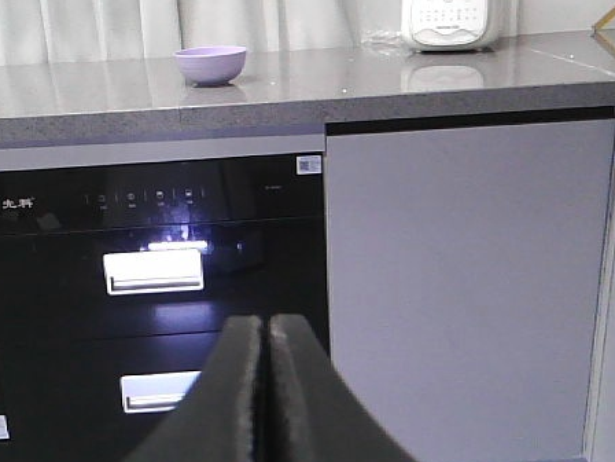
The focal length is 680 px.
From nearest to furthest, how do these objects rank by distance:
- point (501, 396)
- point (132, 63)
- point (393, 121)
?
point (393, 121), point (501, 396), point (132, 63)

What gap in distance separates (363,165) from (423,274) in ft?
0.734

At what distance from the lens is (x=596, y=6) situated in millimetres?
1639

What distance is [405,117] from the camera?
1.061 meters

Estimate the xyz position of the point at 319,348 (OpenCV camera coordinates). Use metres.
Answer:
(0.002, 0.018, 0.105)

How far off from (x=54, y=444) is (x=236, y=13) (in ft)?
3.334

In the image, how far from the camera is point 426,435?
51.71 inches

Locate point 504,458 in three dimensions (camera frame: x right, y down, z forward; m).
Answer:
(0.370, 0.428, 1.348)

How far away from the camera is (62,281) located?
44.92 inches

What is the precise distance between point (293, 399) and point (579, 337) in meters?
1.263

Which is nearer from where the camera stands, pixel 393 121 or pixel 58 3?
pixel 393 121

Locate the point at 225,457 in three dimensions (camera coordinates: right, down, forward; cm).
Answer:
(-0.9, 2.4, 7.5)

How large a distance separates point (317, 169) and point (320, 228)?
103 mm

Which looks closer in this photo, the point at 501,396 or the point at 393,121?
the point at 393,121

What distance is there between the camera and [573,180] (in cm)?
112.8

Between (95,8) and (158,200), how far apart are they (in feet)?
2.365

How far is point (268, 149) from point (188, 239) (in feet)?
0.674

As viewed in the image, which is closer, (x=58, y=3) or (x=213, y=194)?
(x=213, y=194)

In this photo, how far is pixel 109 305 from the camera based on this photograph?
3.823 feet

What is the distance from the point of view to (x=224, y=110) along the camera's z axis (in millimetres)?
1034

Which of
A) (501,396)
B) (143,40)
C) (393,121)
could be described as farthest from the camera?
(143,40)

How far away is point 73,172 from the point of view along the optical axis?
3.514ft

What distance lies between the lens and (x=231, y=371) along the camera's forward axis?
9.5 centimetres
